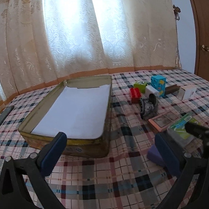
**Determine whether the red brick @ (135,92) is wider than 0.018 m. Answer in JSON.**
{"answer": true}

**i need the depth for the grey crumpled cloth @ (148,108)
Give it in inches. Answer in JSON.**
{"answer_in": 8.7}

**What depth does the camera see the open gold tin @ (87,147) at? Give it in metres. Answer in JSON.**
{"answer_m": 0.146}

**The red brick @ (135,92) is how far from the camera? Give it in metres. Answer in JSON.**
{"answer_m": 0.315}

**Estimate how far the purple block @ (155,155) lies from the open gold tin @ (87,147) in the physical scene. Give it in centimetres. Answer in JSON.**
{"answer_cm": 10.4}

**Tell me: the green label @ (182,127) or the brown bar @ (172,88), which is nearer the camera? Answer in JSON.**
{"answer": "green label"}

